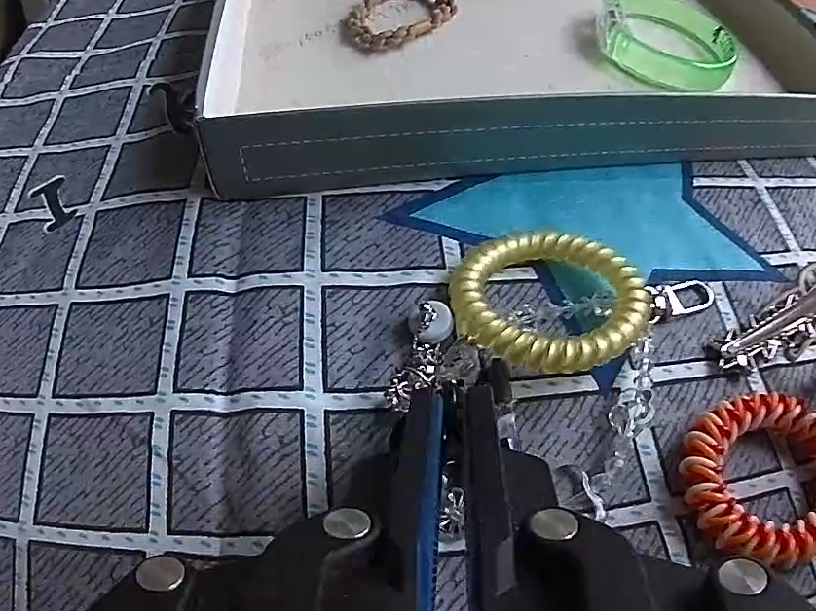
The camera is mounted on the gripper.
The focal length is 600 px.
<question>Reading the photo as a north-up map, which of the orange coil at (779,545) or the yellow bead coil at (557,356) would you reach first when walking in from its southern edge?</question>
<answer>the orange coil</answer>
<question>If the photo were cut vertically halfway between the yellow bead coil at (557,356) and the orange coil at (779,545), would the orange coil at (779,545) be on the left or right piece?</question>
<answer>right</answer>
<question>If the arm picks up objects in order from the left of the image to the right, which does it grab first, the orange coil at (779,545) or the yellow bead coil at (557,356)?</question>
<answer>the yellow bead coil</answer>
